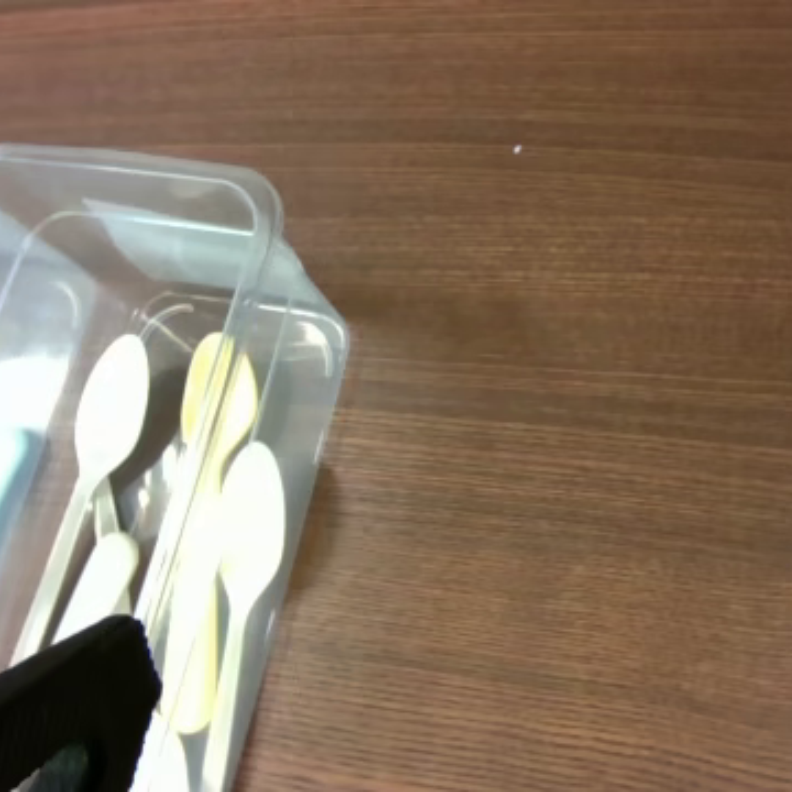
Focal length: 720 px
Q1. What's the spacing between the jaw tips and the container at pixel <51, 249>? (Unit: cm)
A1. 28.3

Q2. Determine whether the spoon at pixel <111, 416> is within 70 cm of the end-effector fingertips.
A2. yes

